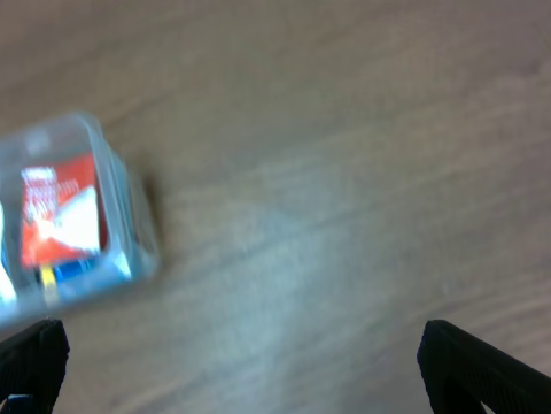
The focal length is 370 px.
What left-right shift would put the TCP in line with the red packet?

Left 14.4 centimeters

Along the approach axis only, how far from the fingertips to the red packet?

19.0 centimeters

